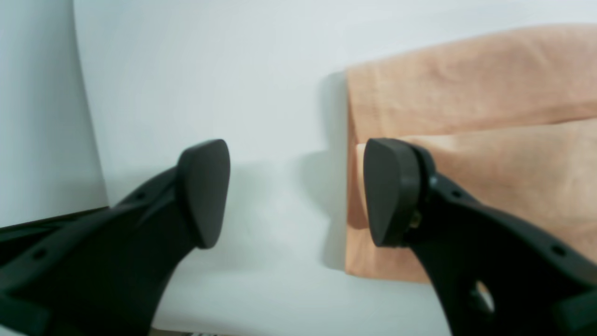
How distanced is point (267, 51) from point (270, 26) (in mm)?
20

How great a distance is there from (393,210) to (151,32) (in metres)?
0.320

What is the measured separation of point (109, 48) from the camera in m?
0.302

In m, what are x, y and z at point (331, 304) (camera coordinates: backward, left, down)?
(-0.222, -0.024, 0.118)

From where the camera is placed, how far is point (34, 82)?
0.349 meters

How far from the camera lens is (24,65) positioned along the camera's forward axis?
1.115 ft

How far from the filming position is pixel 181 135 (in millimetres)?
273

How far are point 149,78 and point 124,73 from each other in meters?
0.042

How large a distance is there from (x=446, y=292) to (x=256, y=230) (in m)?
0.195

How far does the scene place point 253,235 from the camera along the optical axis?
249 mm

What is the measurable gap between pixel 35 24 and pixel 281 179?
0.424 metres

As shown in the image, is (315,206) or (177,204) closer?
(177,204)

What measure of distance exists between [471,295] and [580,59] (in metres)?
0.173

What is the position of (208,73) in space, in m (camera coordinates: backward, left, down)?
(-0.252, 0.094, -0.096)

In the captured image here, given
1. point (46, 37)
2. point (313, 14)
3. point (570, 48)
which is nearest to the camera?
point (570, 48)

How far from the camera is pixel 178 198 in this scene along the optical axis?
0.257 feet

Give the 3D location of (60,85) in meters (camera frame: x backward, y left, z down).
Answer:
(-0.360, 0.351, -0.123)

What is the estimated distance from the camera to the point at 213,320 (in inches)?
10.84

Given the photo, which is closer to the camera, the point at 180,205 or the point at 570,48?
the point at 180,205

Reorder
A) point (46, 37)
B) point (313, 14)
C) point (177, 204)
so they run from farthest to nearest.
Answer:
point (46, 37) > point (313, 14) > point (177, 204)

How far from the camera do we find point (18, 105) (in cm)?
34.0

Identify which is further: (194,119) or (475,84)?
(194,119)

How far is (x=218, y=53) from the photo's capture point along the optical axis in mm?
245
